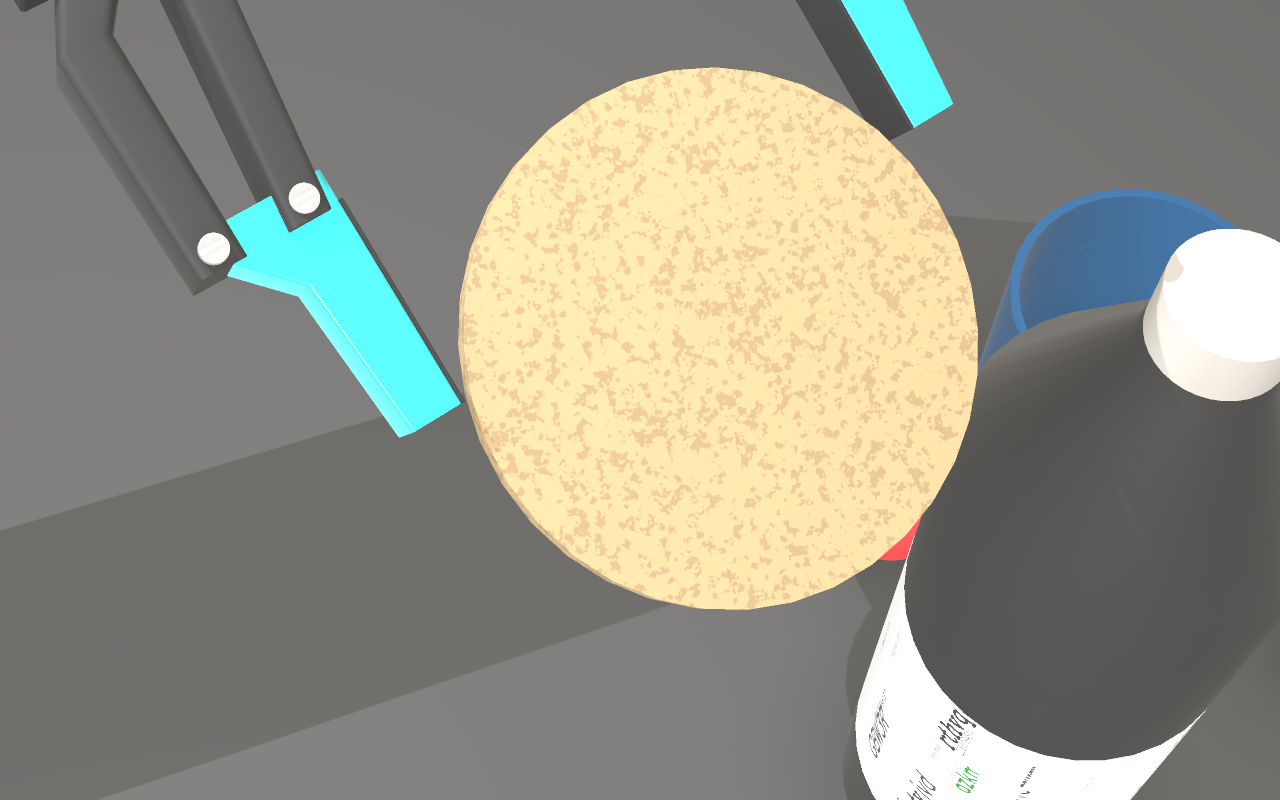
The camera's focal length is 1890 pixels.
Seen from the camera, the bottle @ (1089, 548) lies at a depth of 0.404 meters.
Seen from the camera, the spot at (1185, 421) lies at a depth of 0.380 meters.
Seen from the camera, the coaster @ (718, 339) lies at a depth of 0.300 meters.
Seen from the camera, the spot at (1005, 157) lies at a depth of 0.759 meters.
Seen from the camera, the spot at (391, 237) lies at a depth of 0.738 meters.
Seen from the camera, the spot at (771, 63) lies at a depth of 0.780 meters.
